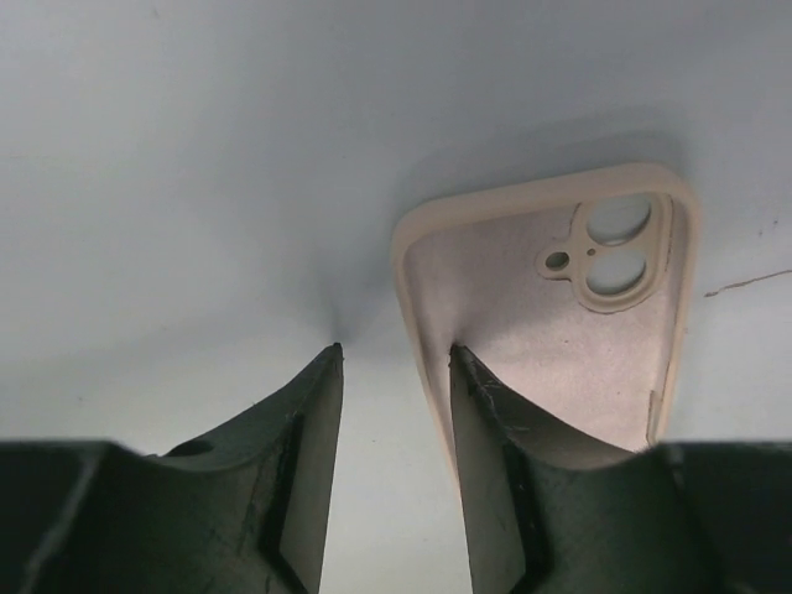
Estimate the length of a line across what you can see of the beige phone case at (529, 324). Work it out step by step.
Physical size ≈ 7.9 cm
Opposite edges: (412, 345), (688, 297)
Size in pixels = √((688 − 412)² + (345 − 297)²) = 280 px
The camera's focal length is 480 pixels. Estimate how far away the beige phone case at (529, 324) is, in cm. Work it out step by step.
Depth = focal length × physical size ÷ size in pixels = 480 × 7.9 ÷ 280 = 13.5 cm
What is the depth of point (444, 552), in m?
0.238
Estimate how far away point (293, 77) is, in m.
0.104
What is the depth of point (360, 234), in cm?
12.7
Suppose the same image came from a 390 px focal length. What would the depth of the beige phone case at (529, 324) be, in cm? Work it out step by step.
Depth = focal length × physical size ÷ size in pixels = 390 × 7.9 ÷ 280 = 11.0 cm
